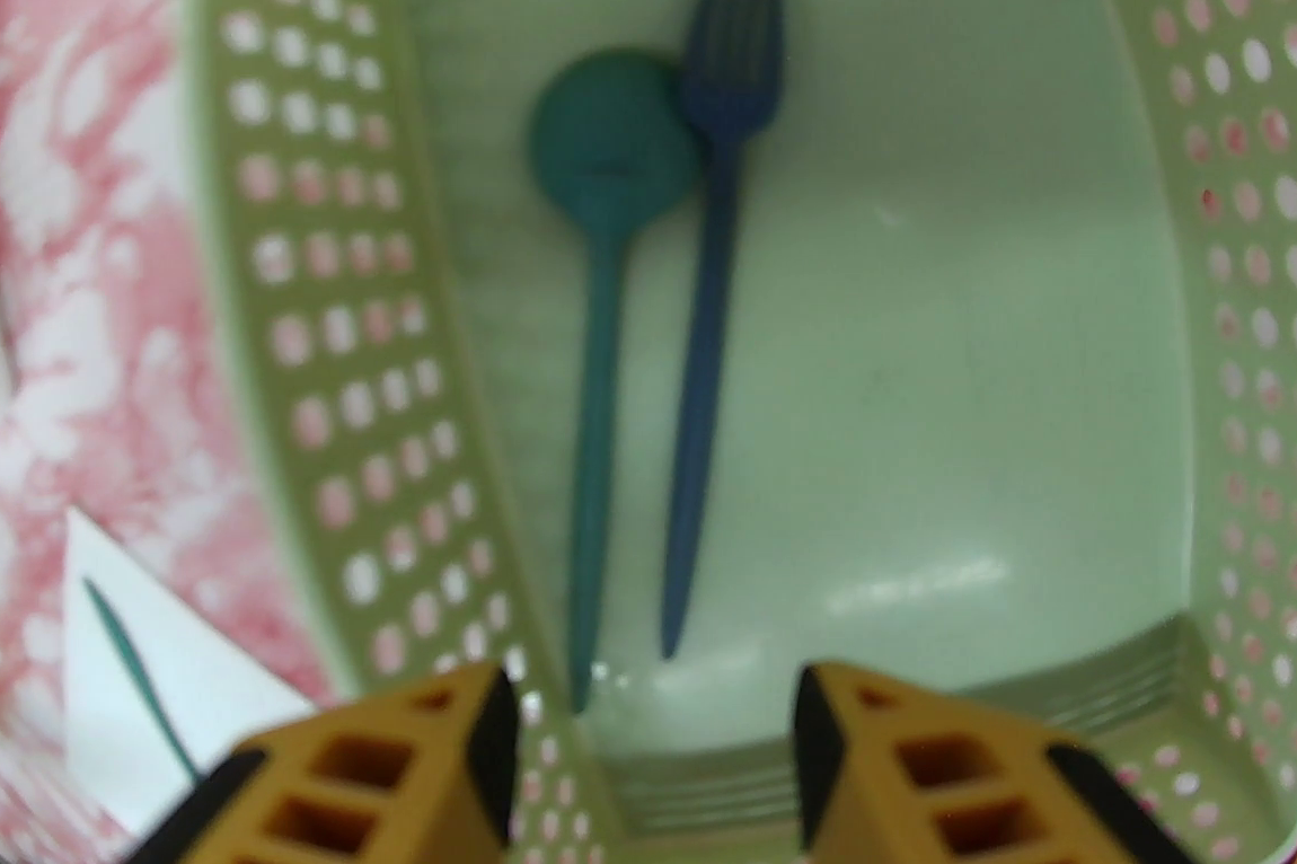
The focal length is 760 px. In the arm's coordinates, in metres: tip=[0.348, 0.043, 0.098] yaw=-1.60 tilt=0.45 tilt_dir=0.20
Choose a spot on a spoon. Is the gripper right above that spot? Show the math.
Spoon: pixel (597, 354)
Going straight down, the gripper lands at: (707, 518)
Gap right in the picture ~ -0.026 m
Gap up in the picture ~ 0.041 m
Picture right, in the arm's axes = (cos(yaw), sin(yaw)) = (cos(-1.60), sin(-1.60)) = (-0.029, -1.000)
Picture up, in the arm's axes = (-sin(yaw), cos(yaw)) = (1.000, -0.029)
Move = gap right * picture right + gap up * picture up = -0.026 * (-0.029, -1.000) + 0.041 * (1.000, -0.029) = (0.042, 0.025) m
Goal = tip + move = (0.348, 0.043) + (0.042, 0.025) = (0.390, 0.068) m
Distance to move = sqrt(0.042**2 + 0.025**2) = 0.049 m
Lined up (within 0.02 m)? 0.049 >= 0.02, so no
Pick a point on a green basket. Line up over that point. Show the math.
Green basket: pixel (1276, 241)
Going straight down, the gripper lands at: (707, 518)
Gap right in the picture ~ 0.129 m
Gap up in the picture ~ 0.066 m
Picture right, in the arm's axes = (cos(yaw), sin(yaw)) = (cos(-1.60), sin(-1.60)) = (-0.029, -1.000)
Picture up, in the arm's axes = (-sin(yaw), cos(yaw)) = (1.000, -0.029)
Move = gap right * picture right + gap up * picture up = 0.129 * (-0.029, -1.000) + 0.066 * (1.000, -0.029) = (0.062, -0.131) m
Goal = tip + move = (0.348, 0.043) + (0.062, -0.131) = (0.410, -0.088) m
Distance to move = sqrt(0.062**2 + (-0.131)**2) = 0.145 m
Lined up before moving (within 0.02 m)? 0.145 >= 0.02, so no
